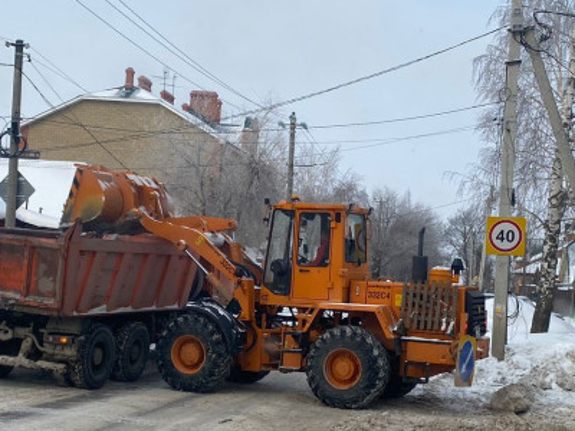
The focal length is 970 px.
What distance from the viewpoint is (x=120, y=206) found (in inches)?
568

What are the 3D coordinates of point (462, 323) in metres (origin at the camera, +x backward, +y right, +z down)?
(-13.17, 2.40, 1.49)

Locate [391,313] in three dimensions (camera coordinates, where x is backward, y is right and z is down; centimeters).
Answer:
(-1331, 144, 136)

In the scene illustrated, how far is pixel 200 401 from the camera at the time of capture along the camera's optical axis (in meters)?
12.9

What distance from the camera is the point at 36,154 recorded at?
23.0m

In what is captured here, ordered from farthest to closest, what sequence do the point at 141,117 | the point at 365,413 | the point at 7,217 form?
the point at 141,117
the point at 7,217
the point at 365,413

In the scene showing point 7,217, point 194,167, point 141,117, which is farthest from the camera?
point 141,117

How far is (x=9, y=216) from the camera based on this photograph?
74.2 feet

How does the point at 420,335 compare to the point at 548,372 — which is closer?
the point at 420,335

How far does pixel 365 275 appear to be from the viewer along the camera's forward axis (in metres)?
14.2

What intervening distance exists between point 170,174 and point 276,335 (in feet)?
94.9

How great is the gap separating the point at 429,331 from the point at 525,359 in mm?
4095

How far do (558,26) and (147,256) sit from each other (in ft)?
46.5

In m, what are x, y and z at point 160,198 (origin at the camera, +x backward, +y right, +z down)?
(-15.32, -1.99, -0.25)

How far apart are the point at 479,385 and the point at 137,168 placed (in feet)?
116

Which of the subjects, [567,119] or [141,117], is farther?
[141,117]

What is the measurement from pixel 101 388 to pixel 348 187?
39208 millimetres

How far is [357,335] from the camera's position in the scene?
42.2 ft

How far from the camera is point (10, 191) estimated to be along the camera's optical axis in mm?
22381

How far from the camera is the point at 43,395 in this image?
40.9 ft

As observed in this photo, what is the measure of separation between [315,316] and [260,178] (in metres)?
27.5

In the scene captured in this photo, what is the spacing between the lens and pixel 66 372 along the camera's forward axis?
13.2 metres
